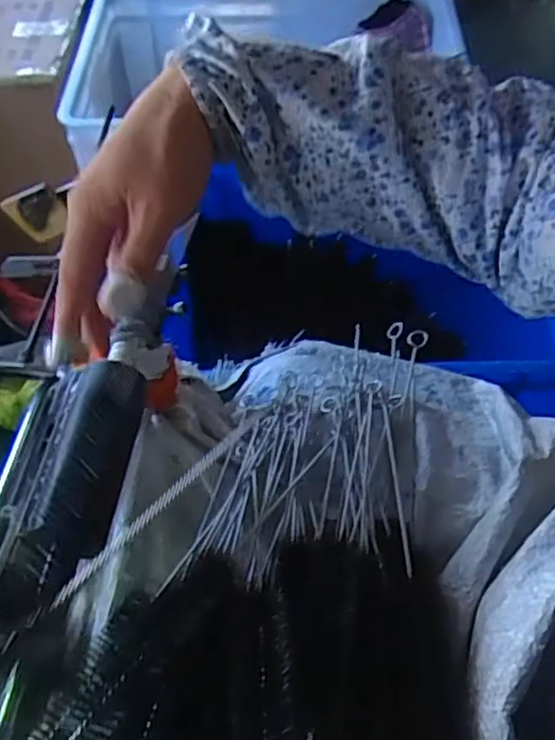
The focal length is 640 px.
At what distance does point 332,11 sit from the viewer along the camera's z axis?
125.8 cm

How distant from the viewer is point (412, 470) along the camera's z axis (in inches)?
20.17

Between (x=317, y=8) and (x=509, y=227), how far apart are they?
105.7 centimetres

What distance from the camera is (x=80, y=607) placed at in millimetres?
426

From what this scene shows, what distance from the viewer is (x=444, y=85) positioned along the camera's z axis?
33.4cm

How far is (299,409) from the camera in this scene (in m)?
0.54

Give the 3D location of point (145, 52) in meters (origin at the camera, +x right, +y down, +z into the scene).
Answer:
(-0.252, -0.579, 1.324)

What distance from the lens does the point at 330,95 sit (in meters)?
0.33

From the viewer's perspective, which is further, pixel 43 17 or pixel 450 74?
pixel 43 17

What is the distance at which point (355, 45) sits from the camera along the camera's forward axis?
341 mm

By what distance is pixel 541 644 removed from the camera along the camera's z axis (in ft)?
1.08

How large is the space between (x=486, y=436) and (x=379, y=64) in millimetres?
317

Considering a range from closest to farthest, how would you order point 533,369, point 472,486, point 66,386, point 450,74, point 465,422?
point 450,74 < point 66,386 < point 472,486 < point 465,422 < point 533,369

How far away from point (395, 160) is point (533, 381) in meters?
0.46

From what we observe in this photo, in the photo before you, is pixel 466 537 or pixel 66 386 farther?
pixel 466 537

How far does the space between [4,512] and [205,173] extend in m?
0.22

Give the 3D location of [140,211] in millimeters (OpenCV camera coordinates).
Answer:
(-64, -70, 311)

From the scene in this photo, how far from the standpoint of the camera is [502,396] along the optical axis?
54.5cm

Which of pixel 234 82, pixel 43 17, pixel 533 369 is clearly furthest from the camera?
pixel 43 17

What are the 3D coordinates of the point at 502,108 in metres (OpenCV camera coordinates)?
(0.108, -0.122, 0.343)

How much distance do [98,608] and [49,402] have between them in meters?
0.14

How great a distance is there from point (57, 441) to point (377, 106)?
0.826 feet

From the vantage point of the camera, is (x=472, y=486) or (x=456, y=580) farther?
(x=472, y=486)
